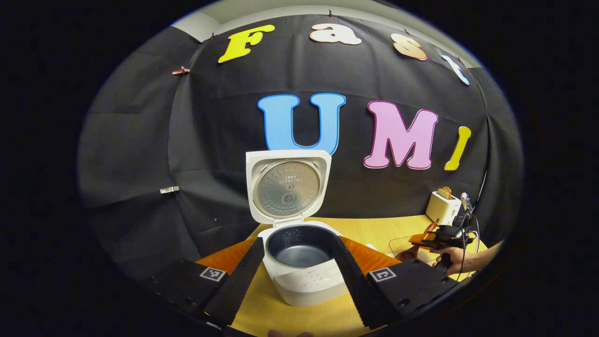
| 3D distance between point column 411, row 213 and point column 374, row 262 (centimeters) | 74 |
| 3D distance between point column 373, row 86 and point column 229, row 107 (centimeters) | 59 |
| 3D distance between point column 378, row 132 and point column 428, row 182 (centimeters) | 38 |
| camera-to-point column 411, row 213 distance (centimeters) | 58 |
| point column 378, row 132 camera range (centimeters) | 48 |
